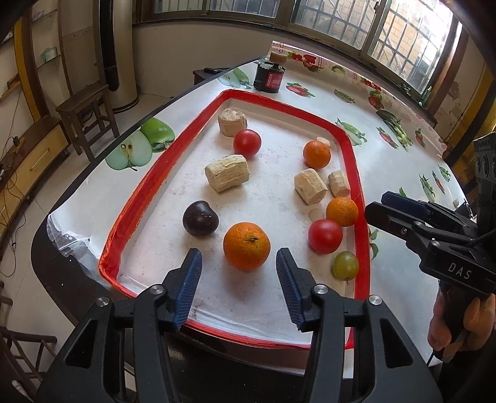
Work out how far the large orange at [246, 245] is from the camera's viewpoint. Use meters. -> Approximately 0.127 meters.
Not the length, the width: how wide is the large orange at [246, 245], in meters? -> Approximately 0.035 meters.
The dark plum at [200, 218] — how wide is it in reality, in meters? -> Approximately 0.026 meters.
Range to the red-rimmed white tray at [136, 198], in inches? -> Approximately 5.3 inches.
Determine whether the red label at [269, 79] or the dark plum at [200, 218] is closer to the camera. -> The dark plum.
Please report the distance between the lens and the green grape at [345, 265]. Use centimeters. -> Approximately 14.4 centimeters.
